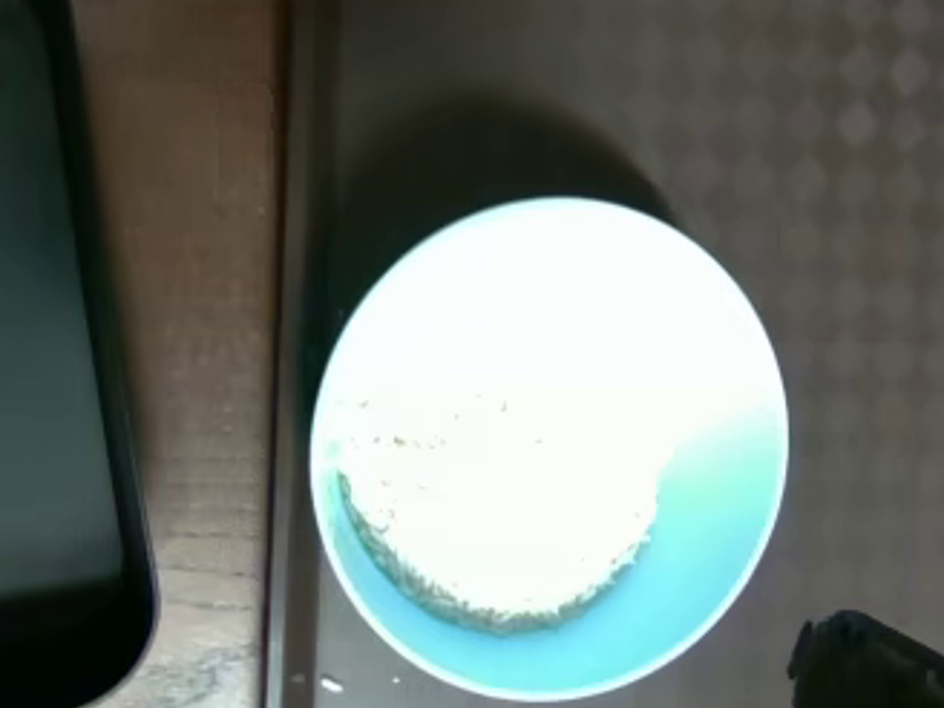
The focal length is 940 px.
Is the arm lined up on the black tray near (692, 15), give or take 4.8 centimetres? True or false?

false

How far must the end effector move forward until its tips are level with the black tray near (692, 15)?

Something like 0.218 metres.

